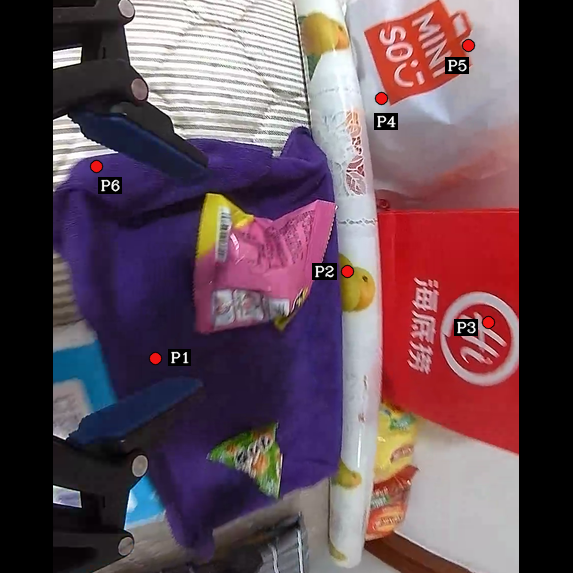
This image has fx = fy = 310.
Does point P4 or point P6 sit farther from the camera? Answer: Point P4.
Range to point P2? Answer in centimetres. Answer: About 27.1 cm.
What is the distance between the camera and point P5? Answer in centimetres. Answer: About 14.9 cm.
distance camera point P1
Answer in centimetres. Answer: About 22.4 cm.
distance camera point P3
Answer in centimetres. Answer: About 22.3 cm.
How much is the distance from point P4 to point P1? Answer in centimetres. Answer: About 29.1 cm.
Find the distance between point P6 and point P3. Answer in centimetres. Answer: About 31.2 cm.
